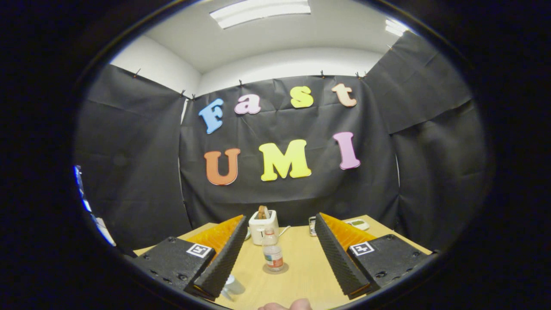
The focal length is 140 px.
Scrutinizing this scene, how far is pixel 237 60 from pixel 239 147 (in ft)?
7.663

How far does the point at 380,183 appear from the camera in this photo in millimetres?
836

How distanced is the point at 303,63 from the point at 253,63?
0.879 meters

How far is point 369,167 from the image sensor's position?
88.0cm

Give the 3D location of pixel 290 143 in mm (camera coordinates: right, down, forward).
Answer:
(81, -142, 1010)

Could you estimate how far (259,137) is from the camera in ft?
3.506

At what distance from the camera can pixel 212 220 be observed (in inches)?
39.97

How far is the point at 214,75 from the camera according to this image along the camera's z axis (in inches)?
81.23

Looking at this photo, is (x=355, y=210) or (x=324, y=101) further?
(x=324, y=101)

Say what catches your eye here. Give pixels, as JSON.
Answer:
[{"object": "desk", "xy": [306, 275]}, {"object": "clear cup", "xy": [232, 286]}, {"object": "round coaster", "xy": [285, 268]}]

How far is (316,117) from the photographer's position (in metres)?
1.029

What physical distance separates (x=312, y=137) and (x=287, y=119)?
261 millimetres

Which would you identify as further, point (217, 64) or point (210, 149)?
point (217, 64)

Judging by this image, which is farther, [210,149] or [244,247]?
[210,149]

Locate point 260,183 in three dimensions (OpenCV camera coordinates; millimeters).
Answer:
(-133, 189, 979)

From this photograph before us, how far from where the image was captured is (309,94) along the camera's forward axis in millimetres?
1083

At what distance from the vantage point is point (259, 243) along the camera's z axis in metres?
0.565

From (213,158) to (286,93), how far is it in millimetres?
904
